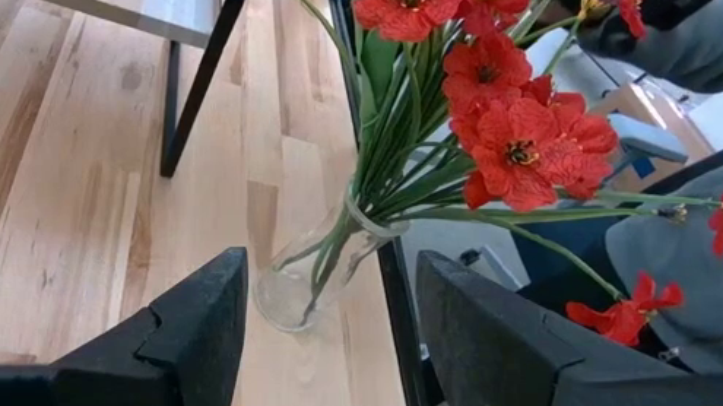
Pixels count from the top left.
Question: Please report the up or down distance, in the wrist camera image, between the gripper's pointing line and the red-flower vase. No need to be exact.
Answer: down by 130 mm

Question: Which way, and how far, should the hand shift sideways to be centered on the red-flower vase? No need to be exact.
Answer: left by 6 mm

